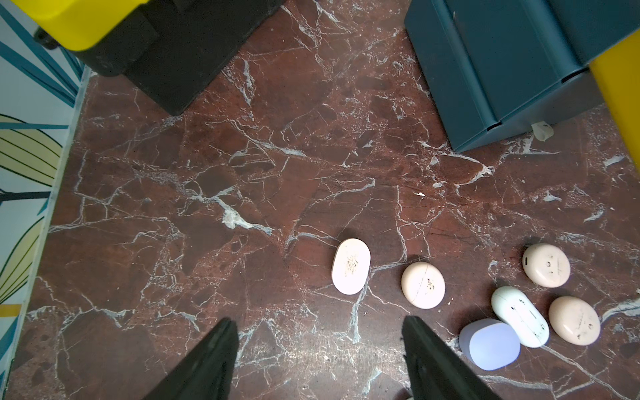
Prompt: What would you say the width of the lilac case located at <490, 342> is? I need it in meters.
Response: Close to 0.062 meters.

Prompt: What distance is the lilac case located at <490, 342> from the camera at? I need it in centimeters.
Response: 24.9 centimeters, roughly.

